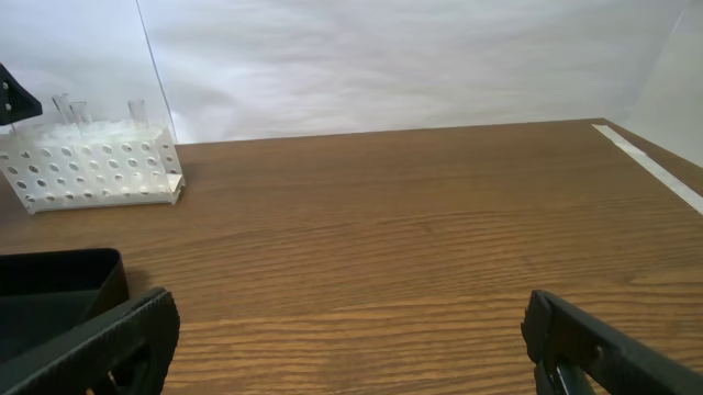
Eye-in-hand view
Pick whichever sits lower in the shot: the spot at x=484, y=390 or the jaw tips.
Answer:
the spot at x=484, y=390
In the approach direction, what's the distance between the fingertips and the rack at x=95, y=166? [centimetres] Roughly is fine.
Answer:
29 cm
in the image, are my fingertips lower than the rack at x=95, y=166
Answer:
yes
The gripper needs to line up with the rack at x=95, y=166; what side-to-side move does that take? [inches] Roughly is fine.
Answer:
left by 13 in
